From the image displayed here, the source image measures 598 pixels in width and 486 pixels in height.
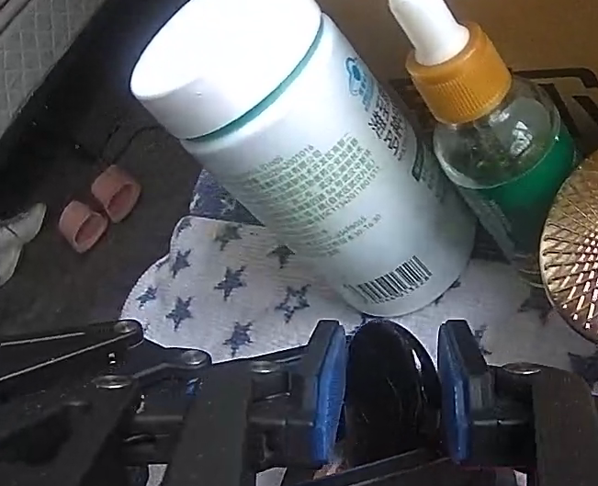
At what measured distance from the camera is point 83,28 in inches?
72.53

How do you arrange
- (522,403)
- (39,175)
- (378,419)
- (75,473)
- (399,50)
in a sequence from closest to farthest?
(75,473), (522,403), (378,419), (399,50), (39,175)

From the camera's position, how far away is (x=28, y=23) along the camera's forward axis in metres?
1.713

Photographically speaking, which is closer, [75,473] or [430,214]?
[75,473]

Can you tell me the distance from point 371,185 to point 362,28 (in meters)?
0.041

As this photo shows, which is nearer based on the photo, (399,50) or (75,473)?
(75,473)

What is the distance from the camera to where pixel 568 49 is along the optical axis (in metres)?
0.141

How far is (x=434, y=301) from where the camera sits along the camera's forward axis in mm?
206

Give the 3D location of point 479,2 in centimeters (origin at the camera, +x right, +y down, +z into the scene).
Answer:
(4.0, -5.4, 14.3)

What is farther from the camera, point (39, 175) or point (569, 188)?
point (39, 175)

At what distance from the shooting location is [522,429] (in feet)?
0.292

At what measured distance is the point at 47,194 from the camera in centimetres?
186.0

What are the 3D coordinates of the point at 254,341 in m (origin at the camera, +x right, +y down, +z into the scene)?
(-0.016, 0.036, 0.248)

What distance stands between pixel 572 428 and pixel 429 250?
118 mm

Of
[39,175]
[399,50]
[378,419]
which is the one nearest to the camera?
[378,419]

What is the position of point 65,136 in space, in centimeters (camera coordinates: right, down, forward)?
(-67.9, -29.1, 188.6)

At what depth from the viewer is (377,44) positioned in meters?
0.173

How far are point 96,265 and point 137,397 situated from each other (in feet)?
4.860

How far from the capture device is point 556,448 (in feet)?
0.239

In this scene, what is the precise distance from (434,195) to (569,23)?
0.069 meters

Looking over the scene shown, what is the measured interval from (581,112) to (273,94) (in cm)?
7.5

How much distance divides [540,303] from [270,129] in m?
0.088

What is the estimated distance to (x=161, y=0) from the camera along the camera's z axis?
213.4cm
